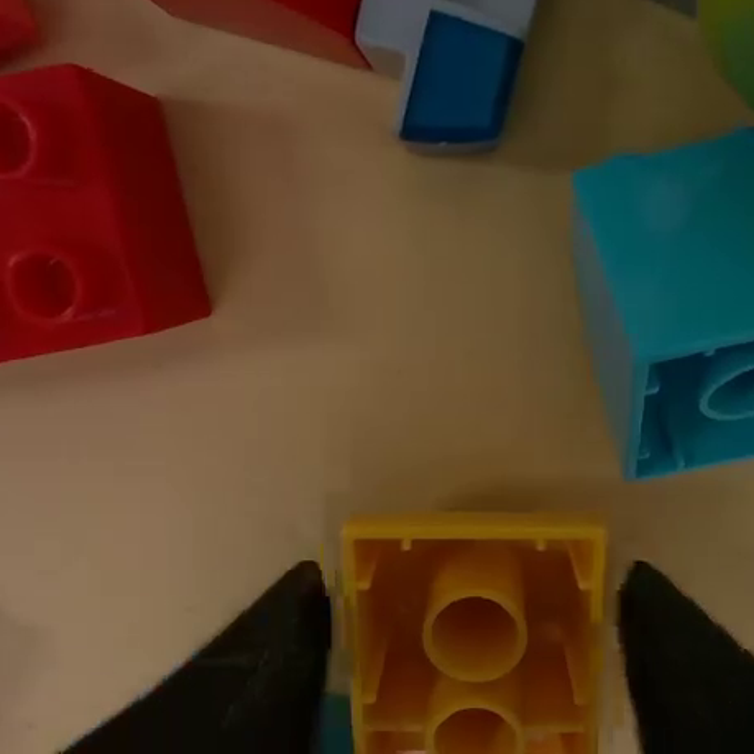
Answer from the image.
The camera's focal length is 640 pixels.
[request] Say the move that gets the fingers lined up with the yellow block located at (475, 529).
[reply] Right: 0.000 meters, up: 0.019 meters.
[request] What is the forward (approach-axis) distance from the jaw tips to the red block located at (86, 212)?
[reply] Approximately 0.008 meters.
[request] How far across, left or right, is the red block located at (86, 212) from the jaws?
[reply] Left: 0.047 meters.
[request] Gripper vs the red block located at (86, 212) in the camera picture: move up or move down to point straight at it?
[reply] Up.
